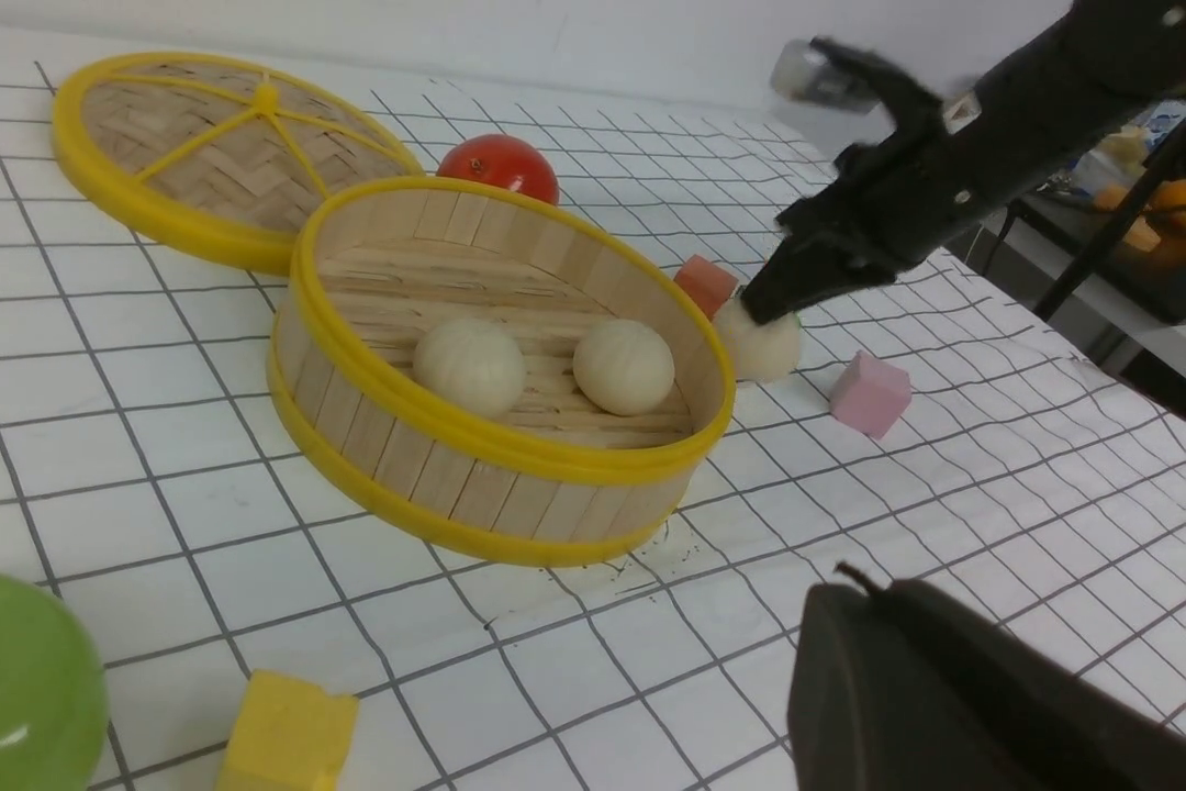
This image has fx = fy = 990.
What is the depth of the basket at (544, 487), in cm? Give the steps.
Real size ≈ 19.2 cm
Opposite edges: (291, 274), (691, 474)
Size in the image = √((691 - 291)² + (474 - 274)²) = 447 px
Distance = focal length · real size / size in the image = 990 · 19.2 / 447 = 42.5 cm
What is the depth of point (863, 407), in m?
0.605
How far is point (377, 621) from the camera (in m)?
0.382
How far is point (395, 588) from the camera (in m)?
0.399
